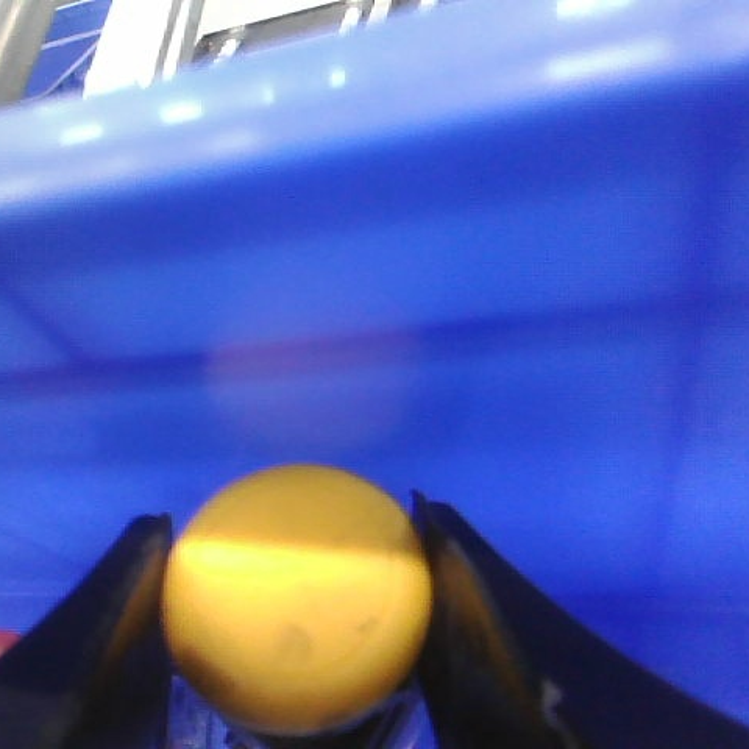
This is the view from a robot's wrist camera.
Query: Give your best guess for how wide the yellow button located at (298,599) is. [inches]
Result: 1.5 in
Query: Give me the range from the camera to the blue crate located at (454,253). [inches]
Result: 3.4 in
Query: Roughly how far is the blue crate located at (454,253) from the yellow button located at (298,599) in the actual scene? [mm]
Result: 50 mm
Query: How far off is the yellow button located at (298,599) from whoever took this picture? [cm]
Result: 10.3 cm
